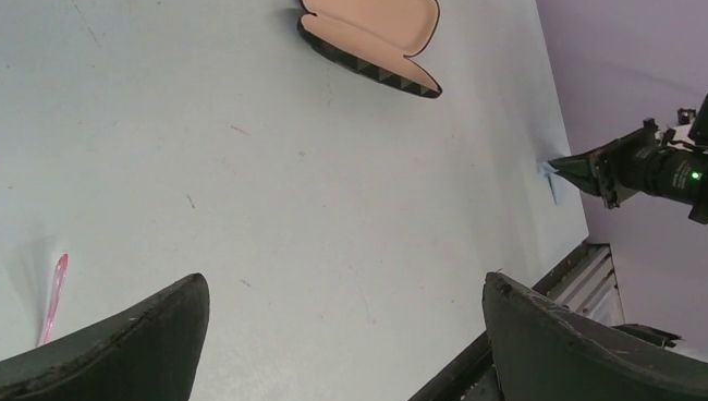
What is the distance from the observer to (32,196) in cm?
25.6

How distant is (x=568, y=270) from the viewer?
0.705m

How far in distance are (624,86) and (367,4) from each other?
493mm

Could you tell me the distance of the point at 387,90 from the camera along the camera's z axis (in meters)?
0.470

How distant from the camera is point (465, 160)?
54.8 cm

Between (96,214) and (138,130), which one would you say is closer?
(96,214)

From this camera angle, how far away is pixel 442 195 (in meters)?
0.509

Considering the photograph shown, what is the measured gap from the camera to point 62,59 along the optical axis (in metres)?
0.276

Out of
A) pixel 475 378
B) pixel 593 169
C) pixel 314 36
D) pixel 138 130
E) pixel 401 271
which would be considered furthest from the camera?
pixel 593 169

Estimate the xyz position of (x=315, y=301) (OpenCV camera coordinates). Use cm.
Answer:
(-3.2, 8.2, 37.7)

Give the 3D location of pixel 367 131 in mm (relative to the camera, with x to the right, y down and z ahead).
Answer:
(13, -64, 443)

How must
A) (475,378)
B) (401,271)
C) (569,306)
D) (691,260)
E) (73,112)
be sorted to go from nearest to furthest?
(73,112), (401,271), (475,378), (569,306), (691,260)

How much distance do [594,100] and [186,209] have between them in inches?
26.96

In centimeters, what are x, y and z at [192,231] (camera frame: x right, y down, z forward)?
(-11.0, 2.1, 31.5)

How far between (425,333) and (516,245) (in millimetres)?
212

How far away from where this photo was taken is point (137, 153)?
29.8 centimetres

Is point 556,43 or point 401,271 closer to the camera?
point 401,271

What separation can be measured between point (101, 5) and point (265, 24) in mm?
122

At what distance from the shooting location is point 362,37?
0.432 metres

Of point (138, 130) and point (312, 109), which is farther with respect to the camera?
point (312, 109)

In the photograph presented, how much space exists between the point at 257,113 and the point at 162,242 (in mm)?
123

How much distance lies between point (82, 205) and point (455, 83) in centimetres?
41.9

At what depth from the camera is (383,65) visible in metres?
0.413
